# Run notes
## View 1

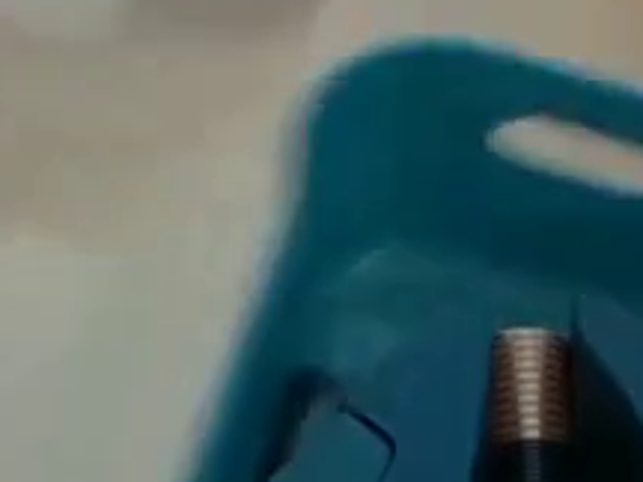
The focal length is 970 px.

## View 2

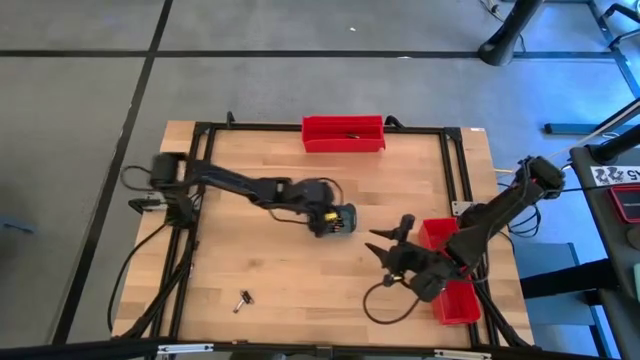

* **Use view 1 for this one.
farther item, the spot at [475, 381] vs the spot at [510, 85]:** The spot at [510, 85]
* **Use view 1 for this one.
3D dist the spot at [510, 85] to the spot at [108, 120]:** 102 mm
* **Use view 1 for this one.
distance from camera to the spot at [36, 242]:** 211 mm
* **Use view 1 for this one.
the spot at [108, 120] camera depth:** 227 mm
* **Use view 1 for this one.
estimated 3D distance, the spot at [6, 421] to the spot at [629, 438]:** 147 mm
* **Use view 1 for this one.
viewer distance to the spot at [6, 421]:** 194 mm
